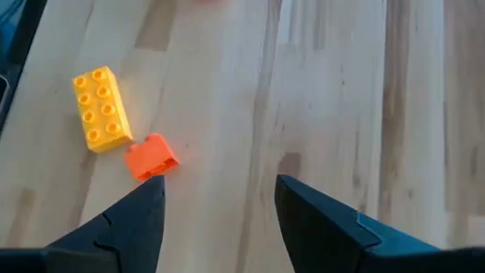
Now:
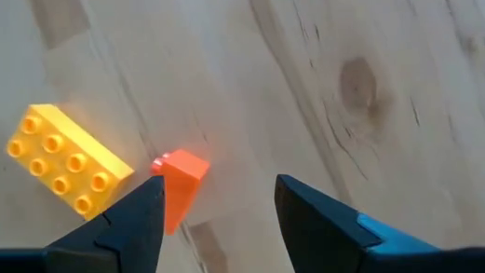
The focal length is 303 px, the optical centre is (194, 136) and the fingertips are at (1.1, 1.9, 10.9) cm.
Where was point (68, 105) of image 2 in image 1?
[121, 81]
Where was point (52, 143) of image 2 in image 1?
[103, 91]
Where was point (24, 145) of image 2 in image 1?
[86, 82]
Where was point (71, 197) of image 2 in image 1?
[89, 126]
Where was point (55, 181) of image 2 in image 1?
[88, 112]
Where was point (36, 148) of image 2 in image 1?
[92, 88]
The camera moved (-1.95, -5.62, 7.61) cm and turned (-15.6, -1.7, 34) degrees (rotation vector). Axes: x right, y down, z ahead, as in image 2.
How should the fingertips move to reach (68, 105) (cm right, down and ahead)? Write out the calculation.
Match in image 1: (121, 81)
Lens distortion: small
Without the rotation = (121, 81) rotated by (15.6, 1.7, -34) degrees = (81, 48)
Shift in y = 48 - 105 = -57 px
Pixels from centre = 48 - 136 = -88 px
Depth = (focal length × move down - pixels from centre × move ahead) / shift = (303 × (-5.62) - (-88) × 7.61) / (-57) = (-1702.86 - (-669.68)) / (-57) = -1033.18 / (-57) = 18.1 cm
Right of the camera = (x - centre x) × depth / focal length = (68 - 194) × 18.1 / 303 = -7.5 cm
Down from the camera = (y - centre y) × depth / focal length = (105 - 136) × 18.1 / 303 = -1.9 cm
Offset = (right, down, depth) - fingertips = (-7.5, -1.9, 18.1) - (1.1, 1.9, 10.9) = (-8.6, -3.8, 7.2) cm
Between the fingers? no
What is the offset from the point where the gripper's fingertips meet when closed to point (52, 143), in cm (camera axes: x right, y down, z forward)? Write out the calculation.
Match in image 1: (103, 91)
Lens distortion: small
Without the rotation = (103, 91) rotated by (15.6, 1.7, -34) degrees = (73, 68)
Shift in y = 68 - 143 = -75 px
Pixels from centre = 68 - 136 = -68 px
Depth = (focal length × move down - pixels from centre × move ahead) / shift = (303 × (-5.62) - (-68) × 7.61) / (-75) = (-1702.86 - (-517.48)) / (-75) = -1185.38 / (-75) = 15.8 cm
Right of the camera = (x - centre x) × depth / focal length = (52 - 194) × 15.8 / 303 = -7.4 cm
Down from the camera = (y - centre y) × depth / focal length = (143 - 136) × 15.8 / 303 = 0.4 cm
Offset = (right, down, depth) - fingertips = (-7.4, 0.4, 15.8) - (1.1, 1.9, 10.9) = (-8.5, -1.5, 4.9) cm
Between the fingers? no
